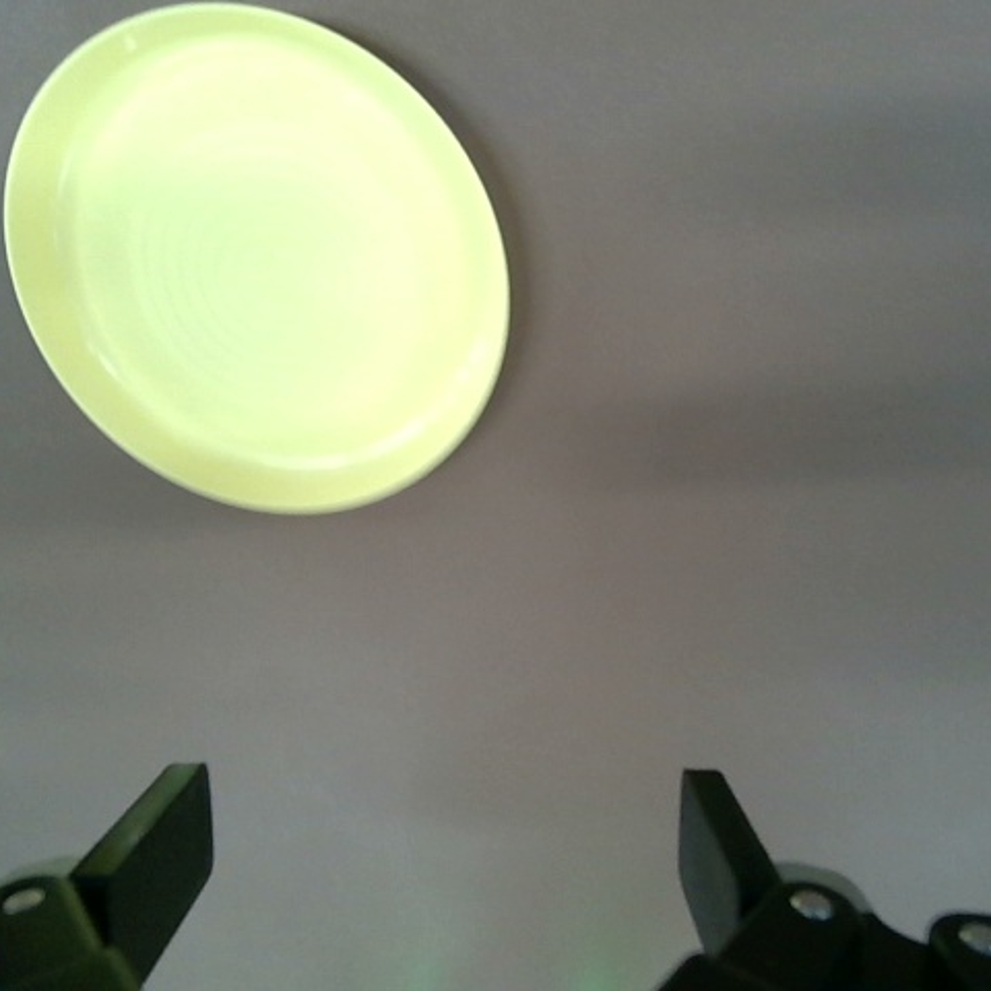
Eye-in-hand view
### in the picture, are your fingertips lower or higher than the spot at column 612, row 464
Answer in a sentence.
The fingertips are lower in the picture.

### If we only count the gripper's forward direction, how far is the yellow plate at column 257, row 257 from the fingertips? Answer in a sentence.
Looking down the gripper's axis, the fingertips are behind the yellow plate at column 257, row 257 by 15.3 centimetres.

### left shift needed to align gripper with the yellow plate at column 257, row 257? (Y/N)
Y.

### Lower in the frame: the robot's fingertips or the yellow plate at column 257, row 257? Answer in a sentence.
The robot's fingertips are lower in the frame.

